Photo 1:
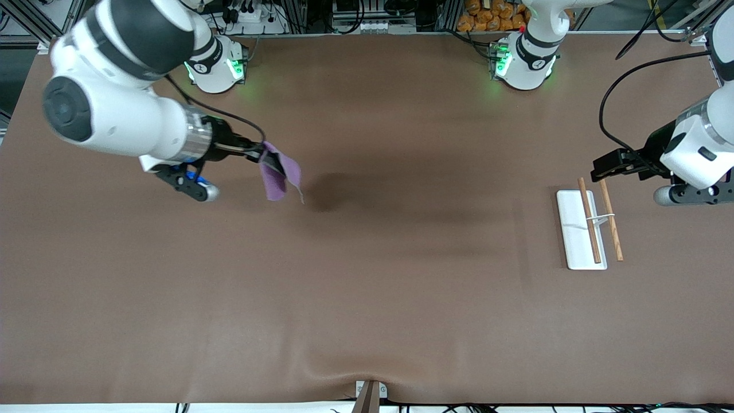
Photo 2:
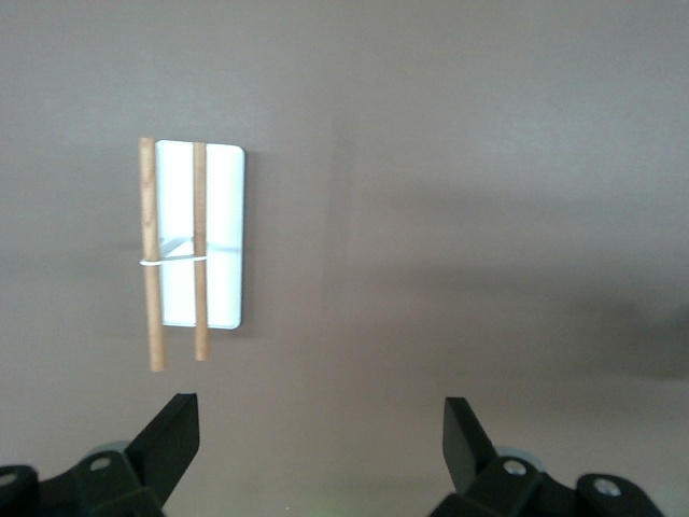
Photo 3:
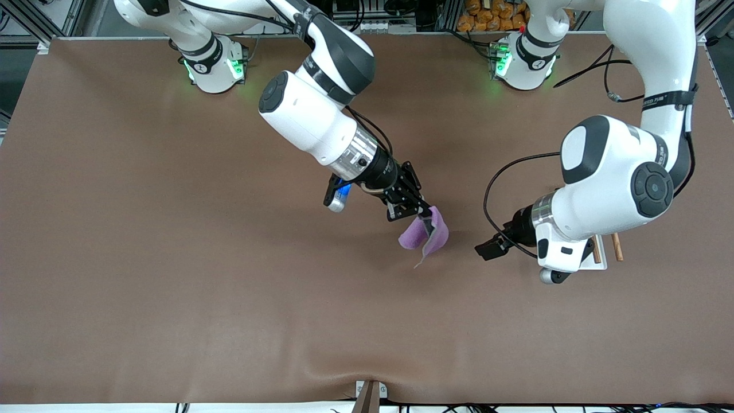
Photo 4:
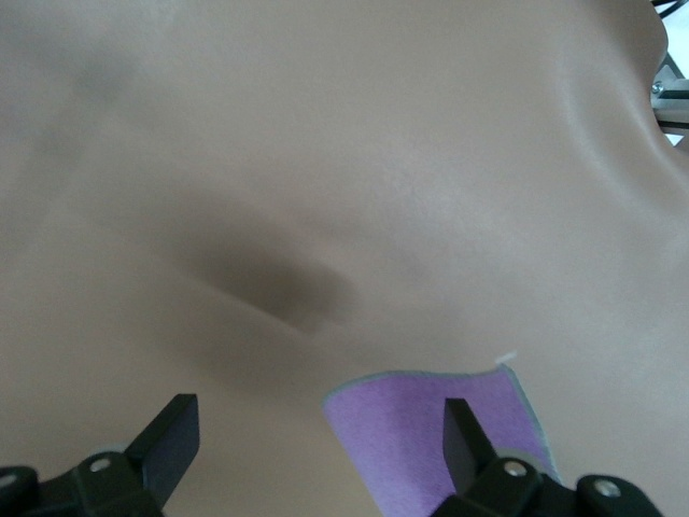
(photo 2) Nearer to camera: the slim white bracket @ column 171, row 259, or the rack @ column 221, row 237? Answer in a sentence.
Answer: The slim white bracket is closer.
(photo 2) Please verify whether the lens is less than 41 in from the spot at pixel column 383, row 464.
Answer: Yes.
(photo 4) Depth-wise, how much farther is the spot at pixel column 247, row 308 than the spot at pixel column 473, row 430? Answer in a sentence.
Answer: The gap is 11.6 in.
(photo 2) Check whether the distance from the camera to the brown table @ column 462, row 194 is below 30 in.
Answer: Yes.
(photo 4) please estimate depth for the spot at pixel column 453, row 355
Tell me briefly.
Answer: Somewhere near 19.3 in.
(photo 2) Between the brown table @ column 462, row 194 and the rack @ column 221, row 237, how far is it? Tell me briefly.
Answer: Looks like 12.5 in.
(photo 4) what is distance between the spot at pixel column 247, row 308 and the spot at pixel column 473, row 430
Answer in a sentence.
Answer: They're about 12.8 in apart.
